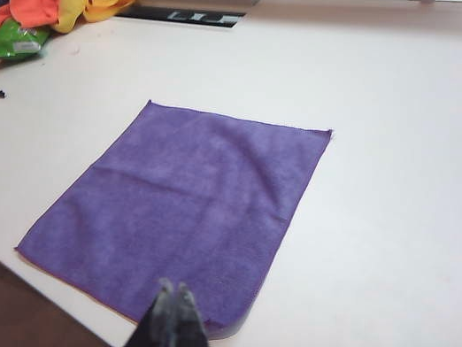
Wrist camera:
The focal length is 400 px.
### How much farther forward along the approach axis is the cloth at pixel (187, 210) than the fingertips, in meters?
0.289

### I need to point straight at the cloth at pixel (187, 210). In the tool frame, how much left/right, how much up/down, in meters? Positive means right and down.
(-0.028, 0.239)

